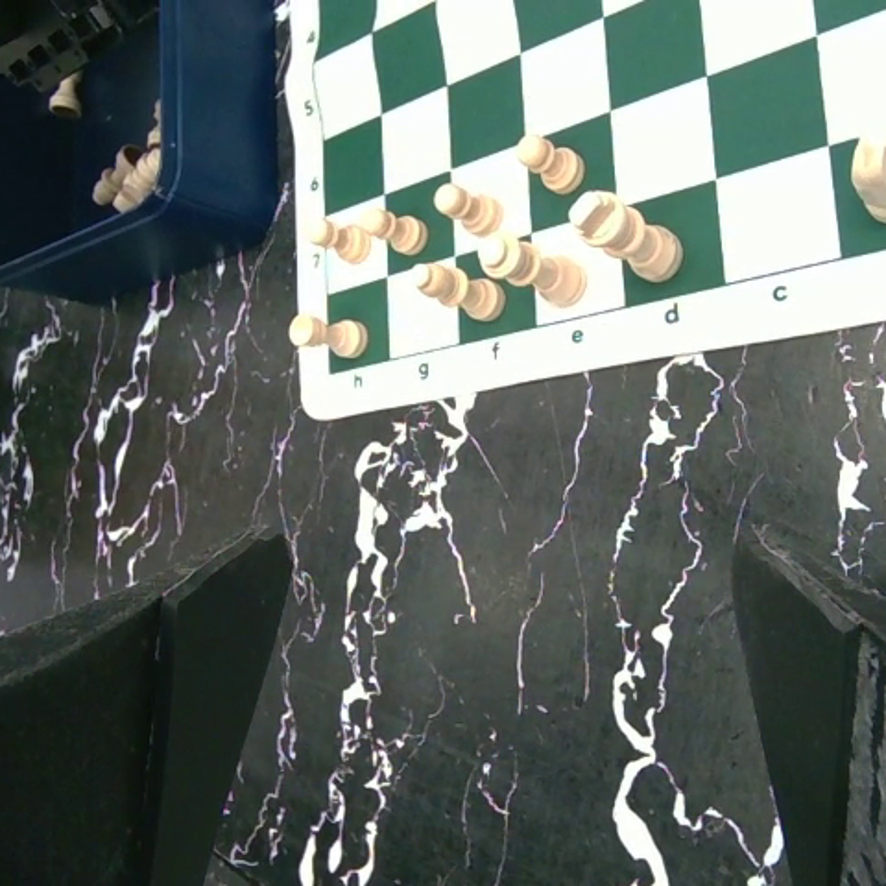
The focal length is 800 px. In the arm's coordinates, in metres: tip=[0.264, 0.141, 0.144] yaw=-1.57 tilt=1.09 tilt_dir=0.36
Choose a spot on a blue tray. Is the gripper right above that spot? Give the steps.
Blue tray: at (215, 146)
Spot straight below the gripper: (741, 539)
Error right in the picture ≈ -0.225 m
Error up in the picture ≈ 0.178 m
Picture right, in the arm's axes = (cos(yaw), sin(yaw)) = (cos(-1.57), sin(-1.57)) = (0.001, -1.000)
Picture up, in the arm's axes = (-sin(yaw), cos(yaw)) = (1.000, 0.001)
Move = error right · picture right + error up · picture up = -0.225 · (0.001, -1.000) + 0.178 · (1.000, 0.001) = (0.178, 0.225) m
Target = tip + move = (0.264, 0.141) + (0.178, 0.225) = (0.442, 0.366) m
Distance to move = √(0.178² + 0.225²) = 0.287 m
Lined up (within 0.02 m)? 0.287 ≥ 0.02, so no
